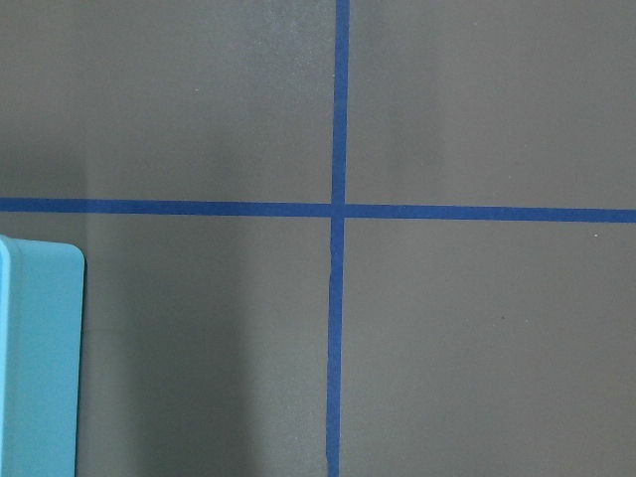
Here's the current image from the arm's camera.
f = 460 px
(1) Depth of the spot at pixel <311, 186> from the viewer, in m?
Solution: 0.349 m.
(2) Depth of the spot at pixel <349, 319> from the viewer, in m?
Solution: 0.352 m.
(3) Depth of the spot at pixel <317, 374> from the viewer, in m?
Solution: 0.351 m.
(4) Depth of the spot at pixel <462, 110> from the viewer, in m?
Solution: 0.352 m.
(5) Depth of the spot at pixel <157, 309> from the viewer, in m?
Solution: 0.346 m.
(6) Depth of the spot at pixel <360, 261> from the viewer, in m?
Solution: 0.351 m.
